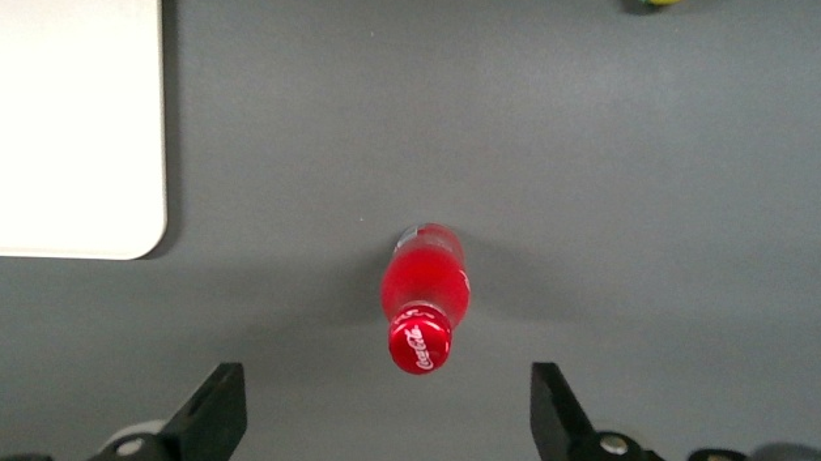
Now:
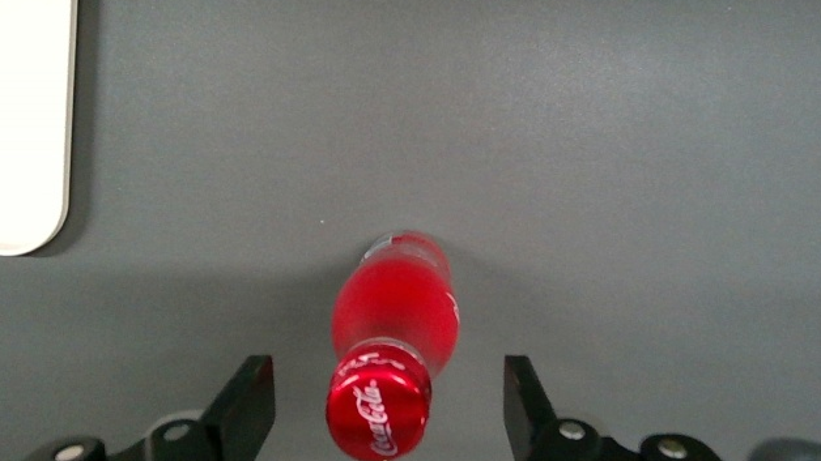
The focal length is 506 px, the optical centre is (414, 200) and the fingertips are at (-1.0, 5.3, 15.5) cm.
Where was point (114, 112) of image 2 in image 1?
[195, 145]
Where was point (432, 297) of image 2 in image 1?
[450, 274]
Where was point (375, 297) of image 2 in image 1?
[410, 276]
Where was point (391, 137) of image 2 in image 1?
[411, 150]
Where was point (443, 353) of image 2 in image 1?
[459, 312]
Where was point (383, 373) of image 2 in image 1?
[422, 321]
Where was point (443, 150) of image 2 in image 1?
[453, 158]
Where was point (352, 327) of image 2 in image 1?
[396, 296]
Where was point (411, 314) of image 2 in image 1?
[436, 286]
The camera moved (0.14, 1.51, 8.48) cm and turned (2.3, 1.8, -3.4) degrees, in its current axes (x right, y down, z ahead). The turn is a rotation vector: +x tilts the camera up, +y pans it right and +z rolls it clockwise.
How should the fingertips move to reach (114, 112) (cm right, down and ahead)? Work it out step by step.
In image 1: (195, 145)
Lens distortion: small
With the camera's turn undone = (195, 145) rotated by (-2.3, -1.8, 3.4) degrees = (180, 151)
Parallax in x = 180 - 114 = 66 px
Pixels from centre = 180 - 414 = -234 px
Depth = (focal length × move right - pixels from centre × move ahead) / parallax = (506 × 0.14 - (-234) × 8.48) / 66 = (70.84 - (-1984.32)) / 66 = 2055.16 / 66 = 31.1 cm
Right of the camera ≈ -18.6 cm
Down from the camera ≈ -5.4 cm
Offset = (right, down, depth) - fingertips = (-18.6, -5.4, 31.1) - (-1.0, 5.3, 15.5) = (-17.6, -10.7, 15.6) cm
Between the fingers? no
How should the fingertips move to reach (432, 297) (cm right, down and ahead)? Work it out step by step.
In image 1: (450, 274)
Lens distortion: small
With the camera's turn undone = (450, 274) rotated by (-2.3, -1.8, 3.4) degrees = (429, 296)
Parallax in x = 429 - 432 = -3 px, too small to triangulate
Depth ≈ 18.5 cm
Right of the camera = (x - centre x) × depth / focal length = (432 - 414) × 18.5 / 506 = 0.7 cm
Down from the camera = (y - centre y) × depth / focal length = (297 - 200) × 18.5 / 506 = 3.5 cm
Offset = (right, down, depth) - fingertips = (0.7, 3.5, 18.5) - (-1.0, 5.3, 15.5) = (1.7, -1.8, 3.0) cm
Between the fingers? no
